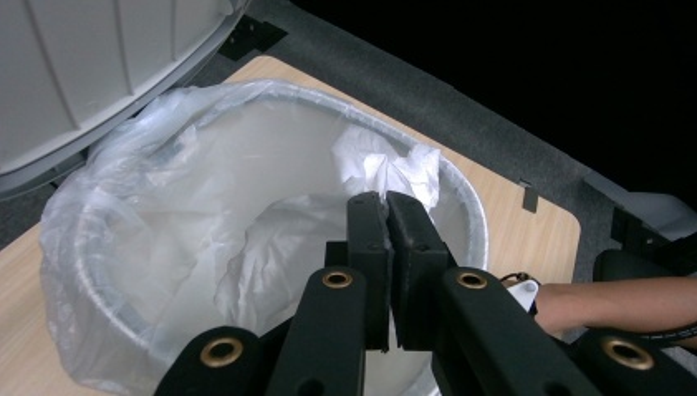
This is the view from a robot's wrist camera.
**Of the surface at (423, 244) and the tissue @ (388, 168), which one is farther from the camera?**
The tissue @ (388, 168)

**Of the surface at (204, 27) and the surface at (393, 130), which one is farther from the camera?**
The surface at (393, 130)

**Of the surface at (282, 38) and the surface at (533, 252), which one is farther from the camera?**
The surface at (282, 38)

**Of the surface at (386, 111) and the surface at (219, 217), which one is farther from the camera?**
The surface at (386, 111)

